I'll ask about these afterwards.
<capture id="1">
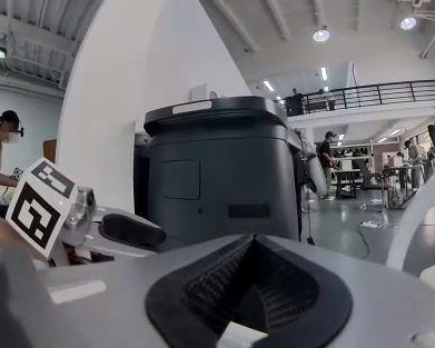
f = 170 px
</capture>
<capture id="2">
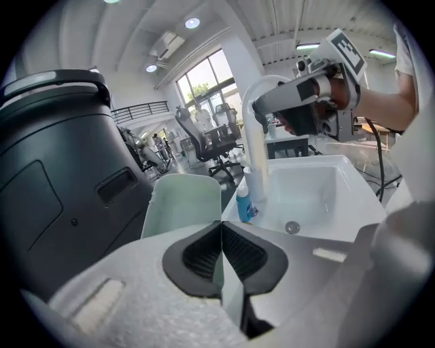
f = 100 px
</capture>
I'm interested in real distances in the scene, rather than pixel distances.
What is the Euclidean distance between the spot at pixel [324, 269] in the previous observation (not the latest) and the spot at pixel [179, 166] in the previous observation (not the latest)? 0.52 m.
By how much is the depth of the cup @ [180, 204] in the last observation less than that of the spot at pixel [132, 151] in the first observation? 0.44 m.
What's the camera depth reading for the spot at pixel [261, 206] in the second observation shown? 0.29 m.
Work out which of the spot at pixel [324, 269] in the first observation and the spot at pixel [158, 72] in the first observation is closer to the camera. The spot at pixel [324, 269] in the first observation.
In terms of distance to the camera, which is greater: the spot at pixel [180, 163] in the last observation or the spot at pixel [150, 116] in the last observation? The spot at pixel [150, 116] in the last observation.
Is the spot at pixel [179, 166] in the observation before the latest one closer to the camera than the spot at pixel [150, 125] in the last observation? Yes.
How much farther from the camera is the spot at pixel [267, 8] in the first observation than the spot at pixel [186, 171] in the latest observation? 0.97 m.
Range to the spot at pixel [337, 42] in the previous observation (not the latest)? 3.55 m.
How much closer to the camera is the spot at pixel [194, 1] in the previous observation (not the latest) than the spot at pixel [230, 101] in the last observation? 2.26 m.
